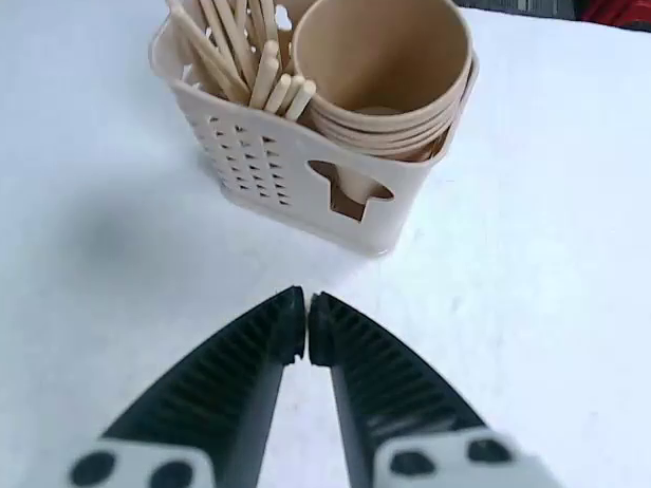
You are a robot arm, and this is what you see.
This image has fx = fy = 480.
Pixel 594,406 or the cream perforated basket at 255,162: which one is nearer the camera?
cream perforated basket at 255,162
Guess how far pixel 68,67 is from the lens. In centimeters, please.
41.5
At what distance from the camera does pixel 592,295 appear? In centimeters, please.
35.5
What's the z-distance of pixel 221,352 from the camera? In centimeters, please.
10.8
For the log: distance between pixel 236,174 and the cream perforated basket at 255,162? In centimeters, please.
4.2
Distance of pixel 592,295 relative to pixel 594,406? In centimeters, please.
7.8
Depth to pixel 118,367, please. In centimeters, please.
34.2
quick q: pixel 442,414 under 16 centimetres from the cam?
Yes
